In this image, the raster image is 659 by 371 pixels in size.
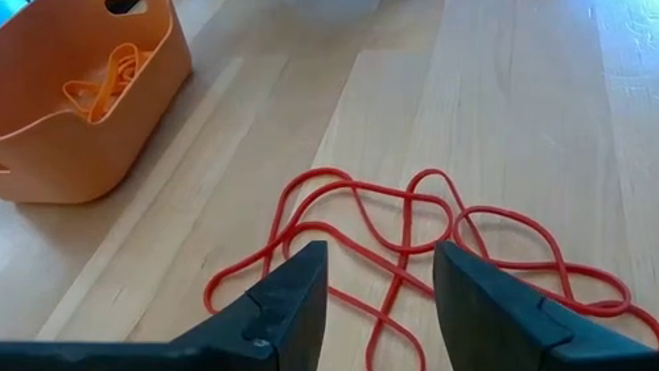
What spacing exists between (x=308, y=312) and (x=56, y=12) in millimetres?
308

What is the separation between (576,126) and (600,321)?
9.6 centimetres

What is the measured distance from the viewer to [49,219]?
0.772 ft

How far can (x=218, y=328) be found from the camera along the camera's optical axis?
6.3 centimetres

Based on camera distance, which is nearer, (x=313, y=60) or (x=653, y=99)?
(x=653, y=99)

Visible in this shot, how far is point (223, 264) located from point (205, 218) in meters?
0.03

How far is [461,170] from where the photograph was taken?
0.20 metres

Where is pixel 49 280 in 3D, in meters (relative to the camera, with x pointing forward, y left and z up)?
(0.208, 0.134, -0.046)

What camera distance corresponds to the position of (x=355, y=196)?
0.20 meters

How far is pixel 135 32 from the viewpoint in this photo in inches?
11.72

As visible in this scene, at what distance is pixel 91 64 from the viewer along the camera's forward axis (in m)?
0.31

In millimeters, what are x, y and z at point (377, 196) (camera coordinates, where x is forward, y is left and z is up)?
(197, -22, -5)

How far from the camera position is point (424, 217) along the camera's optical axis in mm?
185

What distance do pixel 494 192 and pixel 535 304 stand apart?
0.398ft

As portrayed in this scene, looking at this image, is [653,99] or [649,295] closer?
[649,295]

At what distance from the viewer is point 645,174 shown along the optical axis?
173 millimetres

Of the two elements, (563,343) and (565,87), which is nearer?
(563,343)
